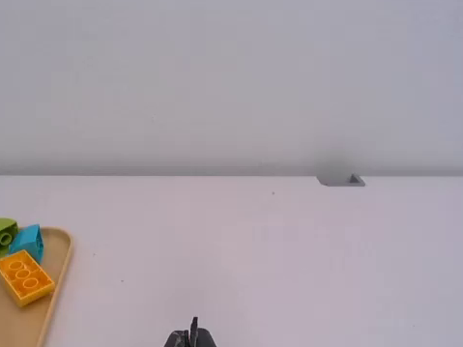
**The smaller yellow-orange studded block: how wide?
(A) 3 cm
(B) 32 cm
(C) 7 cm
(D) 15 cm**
A

